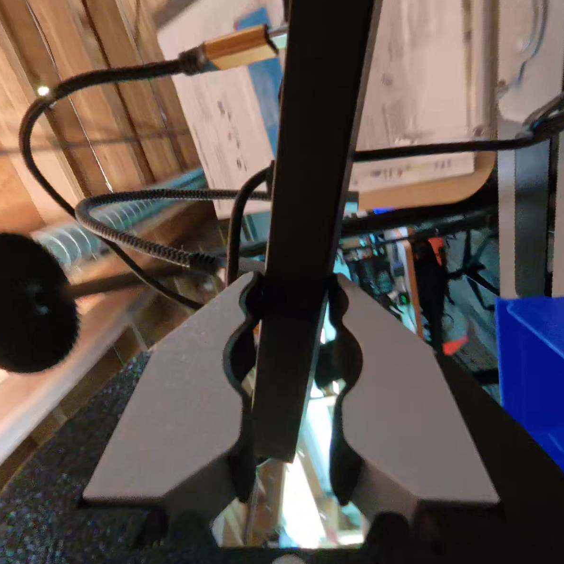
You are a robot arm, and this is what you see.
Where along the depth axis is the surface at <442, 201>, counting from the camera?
approx. 484 mm
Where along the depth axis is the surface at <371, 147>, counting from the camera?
approx. 500 mm
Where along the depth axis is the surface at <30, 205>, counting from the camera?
approx. 3303 mm
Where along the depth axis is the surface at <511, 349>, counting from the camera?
approx. 466 mm
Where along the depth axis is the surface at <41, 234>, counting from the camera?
approx. 2325 mm
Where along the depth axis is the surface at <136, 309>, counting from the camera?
approx. 3087 mm
